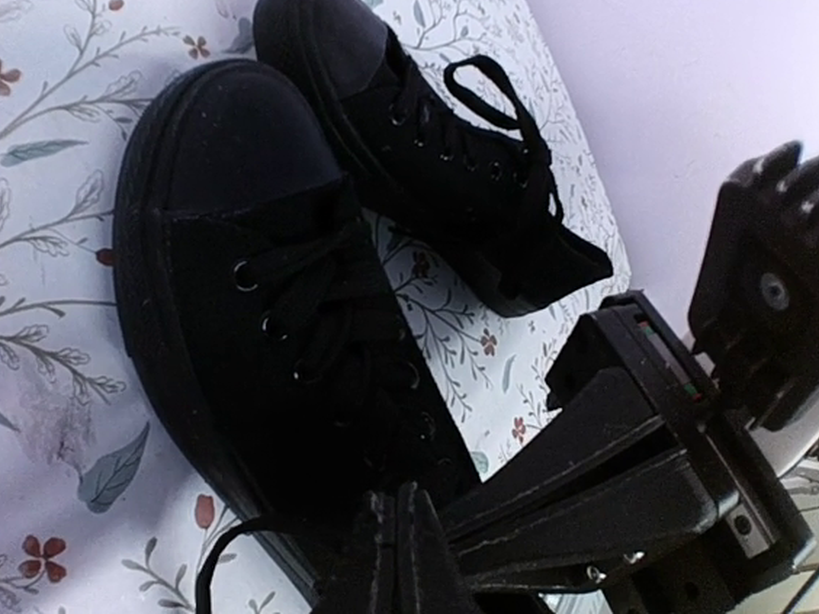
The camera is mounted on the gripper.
If the robot picked up the floral cloth located at (x=71, y=508), would it need to carry it left or right to reach the shoe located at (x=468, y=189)?
Right
does moving the floral cloth located at (x=71, y=508) to the shoe mean bringing it closer to the camera or farther from the camera?
Farther
Judging by the image, which way, down or up, should the floral cloth located at (x=71, y=508) go to reach the shoe?
Up
